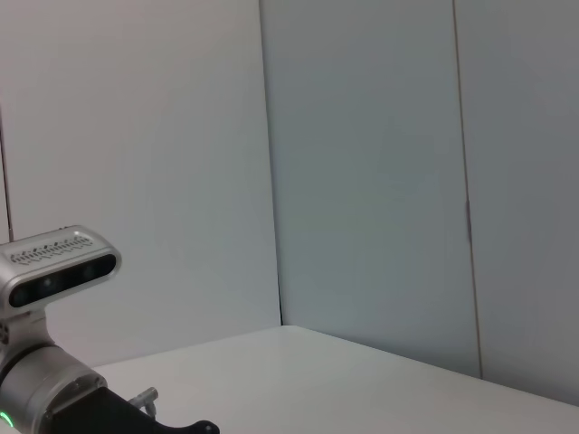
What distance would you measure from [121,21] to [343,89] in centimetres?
33.9

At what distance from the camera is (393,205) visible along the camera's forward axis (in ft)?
2.44

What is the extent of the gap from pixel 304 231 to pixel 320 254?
5.4 cm

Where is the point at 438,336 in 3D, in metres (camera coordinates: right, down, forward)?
(0.182, 0.151, 0.701)

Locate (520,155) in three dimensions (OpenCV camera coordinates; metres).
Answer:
(0.240, -0.067, 0.589)

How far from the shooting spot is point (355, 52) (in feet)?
2.54

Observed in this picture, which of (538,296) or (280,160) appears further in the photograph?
(280,160)

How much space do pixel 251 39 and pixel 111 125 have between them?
0.949ft

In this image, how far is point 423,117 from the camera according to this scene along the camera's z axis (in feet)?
2.26

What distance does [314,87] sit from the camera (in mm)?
849

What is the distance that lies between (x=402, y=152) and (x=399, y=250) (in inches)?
5.22

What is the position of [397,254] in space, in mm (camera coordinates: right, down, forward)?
(139, 49, 745)

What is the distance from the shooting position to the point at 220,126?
901 mm

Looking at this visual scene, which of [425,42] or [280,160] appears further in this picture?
[280,160]

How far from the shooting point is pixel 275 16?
0.91m

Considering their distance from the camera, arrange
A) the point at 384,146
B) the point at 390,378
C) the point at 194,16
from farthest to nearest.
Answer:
1. the point at 194,16
2. the point at 384,146
3. the point at 390,378

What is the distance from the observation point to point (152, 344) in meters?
0.83

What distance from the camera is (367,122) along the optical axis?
76.6 cm

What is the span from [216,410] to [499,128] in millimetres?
433

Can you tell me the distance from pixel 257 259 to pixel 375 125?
32.5 centimetres

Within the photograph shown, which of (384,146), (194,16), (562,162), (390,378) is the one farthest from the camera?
(194,16)

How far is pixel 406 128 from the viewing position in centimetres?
71.2

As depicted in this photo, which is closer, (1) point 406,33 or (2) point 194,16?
(1) point 406,33
